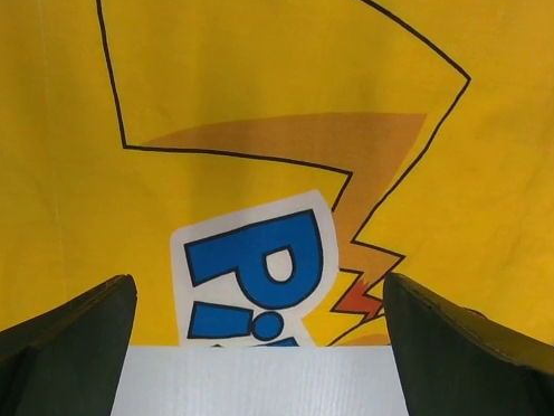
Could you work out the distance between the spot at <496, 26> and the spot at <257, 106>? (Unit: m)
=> about 0.109 m
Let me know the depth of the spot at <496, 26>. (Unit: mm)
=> about 195 mm
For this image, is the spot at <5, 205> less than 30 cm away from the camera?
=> yes
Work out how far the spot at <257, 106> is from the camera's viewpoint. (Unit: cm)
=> about 18.9 cm
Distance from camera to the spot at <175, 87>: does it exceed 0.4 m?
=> no
